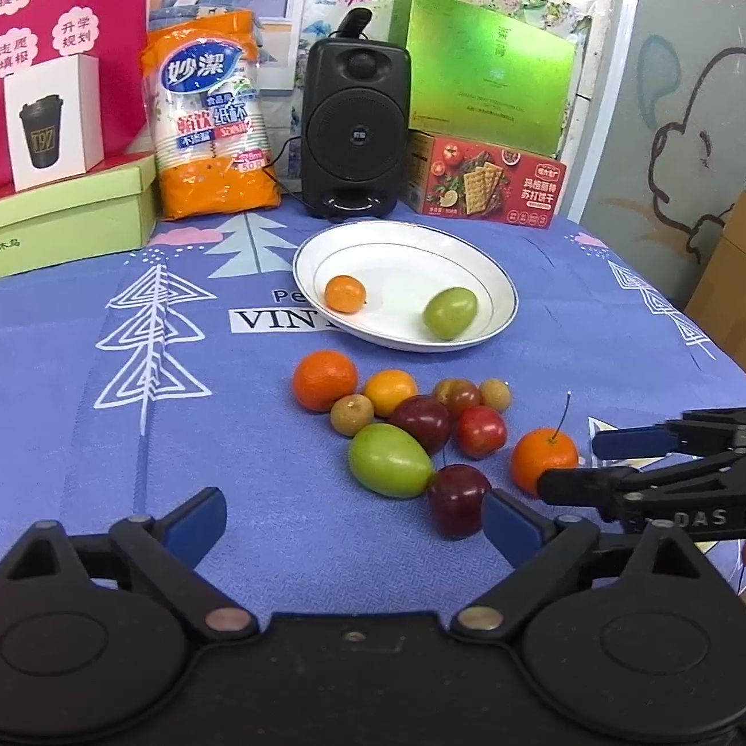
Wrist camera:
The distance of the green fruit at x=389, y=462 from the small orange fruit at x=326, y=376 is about 69 mm.
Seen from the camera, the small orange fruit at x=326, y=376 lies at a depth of 252 mm.
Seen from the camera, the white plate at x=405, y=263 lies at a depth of 415 mm.
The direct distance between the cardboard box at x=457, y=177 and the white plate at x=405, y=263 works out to 176 mm.
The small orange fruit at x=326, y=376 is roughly 40 mm across.
